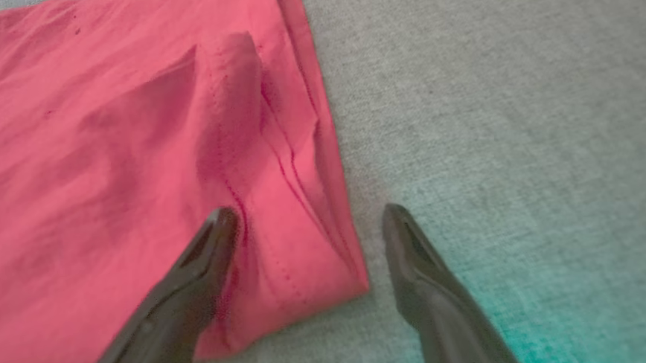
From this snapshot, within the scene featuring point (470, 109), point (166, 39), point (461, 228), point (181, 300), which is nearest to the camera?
point (181, 300)

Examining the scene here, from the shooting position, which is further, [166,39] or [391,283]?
[166,39]

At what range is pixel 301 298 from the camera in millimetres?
87

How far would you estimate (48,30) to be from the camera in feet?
0.623

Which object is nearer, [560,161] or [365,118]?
[560,161]

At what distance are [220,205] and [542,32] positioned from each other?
0.404 feet

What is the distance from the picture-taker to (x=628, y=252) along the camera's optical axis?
8.7cm

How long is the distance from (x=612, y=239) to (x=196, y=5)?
0.184 metres

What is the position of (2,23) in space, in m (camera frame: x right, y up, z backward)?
(-0.187, 0.093, -0.199)

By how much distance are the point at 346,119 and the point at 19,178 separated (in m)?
0.115

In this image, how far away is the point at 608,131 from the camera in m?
0.105

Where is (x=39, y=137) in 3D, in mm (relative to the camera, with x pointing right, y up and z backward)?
(-113, 17, -139)

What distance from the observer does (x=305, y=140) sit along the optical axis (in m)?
0.112

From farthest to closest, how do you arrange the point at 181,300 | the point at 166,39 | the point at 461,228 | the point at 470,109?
1. the point at 166,39
2. the point at 470,109
3. the point at 461,228
4. the point at 181,300

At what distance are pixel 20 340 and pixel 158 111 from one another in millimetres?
75

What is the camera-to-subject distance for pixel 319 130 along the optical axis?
0.117m

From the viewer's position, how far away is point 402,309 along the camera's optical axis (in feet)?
0.285

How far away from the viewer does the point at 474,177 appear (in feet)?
0.343

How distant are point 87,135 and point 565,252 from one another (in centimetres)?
14.1

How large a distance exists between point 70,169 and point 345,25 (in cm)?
11.6

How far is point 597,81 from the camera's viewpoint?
0.115 m

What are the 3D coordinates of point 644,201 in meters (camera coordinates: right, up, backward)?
(0.080, -0.005, -0.093)

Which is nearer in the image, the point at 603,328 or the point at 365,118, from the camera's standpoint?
the point at 603,328
